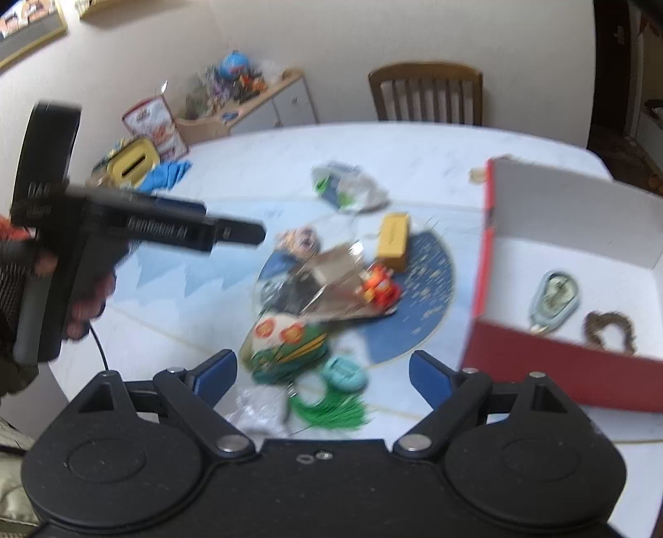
For this photo, is the green tassel @ x=339, y=409 or the yellow carton @ x=392, y=245 closer to the camera?
The green tassel.
Before I do anything, I need to know how wide the yellow carton @ x=392, y=245 is.
Approximately 3.2 cm.
Roughly how far is the green tassel @ x=339, y=409 from the yellow carton @ x=392, y=245 in the actual scene?
Approximately 18.6 cm.
